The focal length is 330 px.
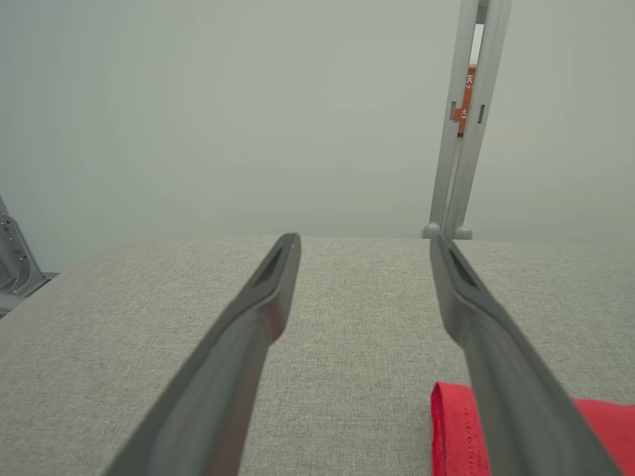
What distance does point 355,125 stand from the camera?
2.026 feet

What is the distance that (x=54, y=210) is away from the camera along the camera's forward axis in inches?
31.10

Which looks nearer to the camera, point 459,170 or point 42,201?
point 459,170

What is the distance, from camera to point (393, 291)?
0.303m

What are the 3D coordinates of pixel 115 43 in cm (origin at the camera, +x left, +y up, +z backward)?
(36.2, 35.1, -59.7)

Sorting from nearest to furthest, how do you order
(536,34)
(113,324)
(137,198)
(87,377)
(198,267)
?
(87,377), (113,324), (198,267), (536,34), (137,198)

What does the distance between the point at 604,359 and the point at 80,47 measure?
875mm

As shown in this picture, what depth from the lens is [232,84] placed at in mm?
608

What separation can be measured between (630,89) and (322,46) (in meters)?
0.570

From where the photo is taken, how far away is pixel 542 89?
529 millimetres

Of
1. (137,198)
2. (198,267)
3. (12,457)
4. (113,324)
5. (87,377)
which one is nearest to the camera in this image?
(12,457)

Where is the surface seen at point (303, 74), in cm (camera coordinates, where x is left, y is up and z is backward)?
(2.5, 30.0, -58.4)

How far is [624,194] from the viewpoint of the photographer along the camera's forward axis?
1.958 ft

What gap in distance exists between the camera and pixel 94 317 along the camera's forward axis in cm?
30.7

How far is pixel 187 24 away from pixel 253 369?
0.671 m

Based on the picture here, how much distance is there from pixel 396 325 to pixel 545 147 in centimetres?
55.3

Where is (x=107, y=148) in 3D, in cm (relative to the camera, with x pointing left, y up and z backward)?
(42.9, 18.6, -70.0)

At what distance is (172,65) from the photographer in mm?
605

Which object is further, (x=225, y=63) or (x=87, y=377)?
(x=225, y=63)

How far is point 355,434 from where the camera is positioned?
0.640ft

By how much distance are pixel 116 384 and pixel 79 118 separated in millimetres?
641

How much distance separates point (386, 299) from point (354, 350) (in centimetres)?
6.6

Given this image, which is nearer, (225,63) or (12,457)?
(12,457)
